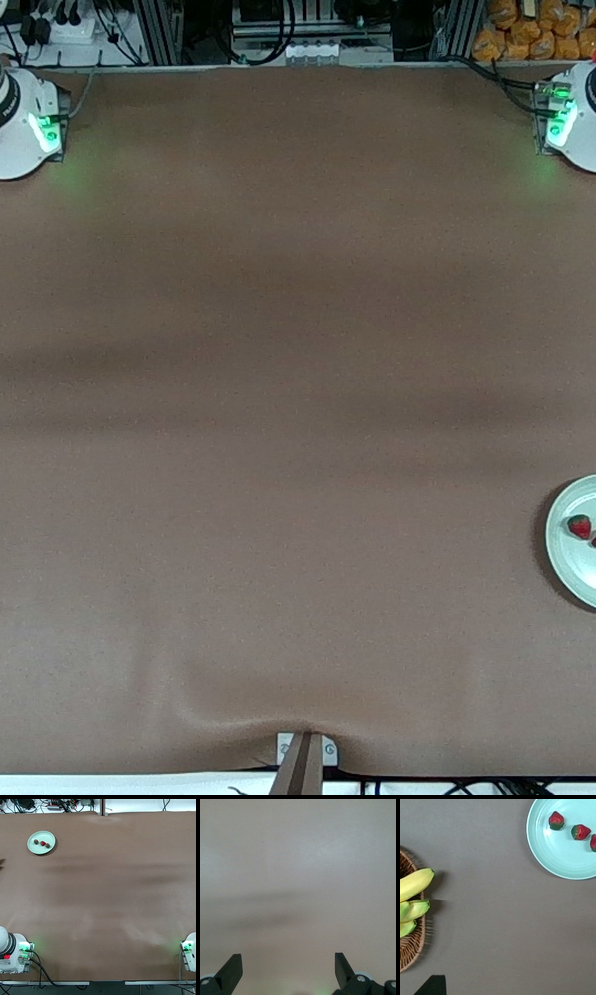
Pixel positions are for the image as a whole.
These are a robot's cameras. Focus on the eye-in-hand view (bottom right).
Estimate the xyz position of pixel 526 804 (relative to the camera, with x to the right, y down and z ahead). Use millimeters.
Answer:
(58, -186, 576)

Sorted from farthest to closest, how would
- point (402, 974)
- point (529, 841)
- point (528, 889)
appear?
point (402, 974)
point (528, 889)
point (529, 841)

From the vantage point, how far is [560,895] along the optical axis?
59.1 centimetres

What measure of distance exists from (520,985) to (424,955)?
21.5 centimetres

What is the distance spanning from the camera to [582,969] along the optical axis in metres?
0.61

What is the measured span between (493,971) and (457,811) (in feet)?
1.12

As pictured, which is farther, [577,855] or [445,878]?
[445,878]

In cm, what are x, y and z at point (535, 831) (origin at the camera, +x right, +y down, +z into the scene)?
(7.5, -13.0, 56.9)

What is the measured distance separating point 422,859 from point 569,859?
0.30 meters

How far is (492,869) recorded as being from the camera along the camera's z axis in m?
0.61

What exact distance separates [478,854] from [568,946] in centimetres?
27.1

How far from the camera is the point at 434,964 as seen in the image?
0.66 meters

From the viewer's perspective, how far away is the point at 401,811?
2.048ft

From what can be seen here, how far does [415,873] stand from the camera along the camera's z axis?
0.57m

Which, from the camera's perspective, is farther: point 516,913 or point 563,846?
point 516,913

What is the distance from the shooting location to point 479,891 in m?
0.62

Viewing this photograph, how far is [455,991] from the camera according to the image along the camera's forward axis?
26.11 inches

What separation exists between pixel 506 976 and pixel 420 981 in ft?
0.61

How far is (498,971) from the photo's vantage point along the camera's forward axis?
0.64 metres

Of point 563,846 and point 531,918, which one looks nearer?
point 563,846

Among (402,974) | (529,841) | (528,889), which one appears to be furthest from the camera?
(402,974)

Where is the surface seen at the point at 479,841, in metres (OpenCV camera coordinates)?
(-0.037, -0.113, 0.605)

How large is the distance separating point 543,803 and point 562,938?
28.1 cm
